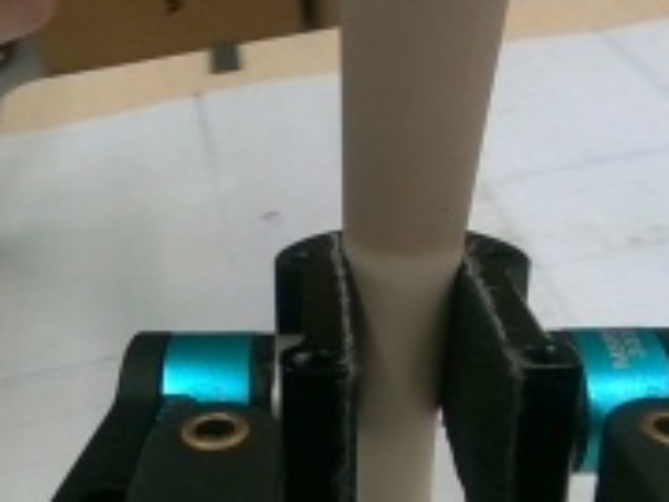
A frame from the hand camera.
The surface at <392, 488> has a depth from the camera of 10.7 centimeters.
The segment joining the surface at <35, 239> and the surface at <250, 39> has a length of 162.2 centimeters.
The picture puts the surface at <250, 39> at a depth of 192.6 centimeters.
Looking at the surface at <622, 236> and the surface at <113, 27>, the camera sits closer to the surface at <622, 236>.
